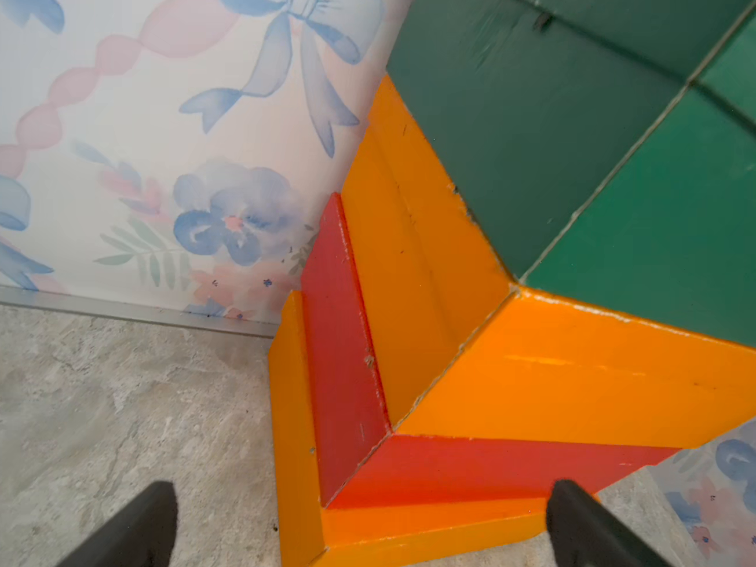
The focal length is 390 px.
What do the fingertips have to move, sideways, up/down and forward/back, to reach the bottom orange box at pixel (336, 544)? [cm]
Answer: 2.2 centimetres left, 20.7 centimetres down and 11.0 centimetres forward from the fingertips.
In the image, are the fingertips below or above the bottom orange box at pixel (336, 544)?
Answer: In the image, the fingertips are above the bottom orange box at pixel (336, 544).
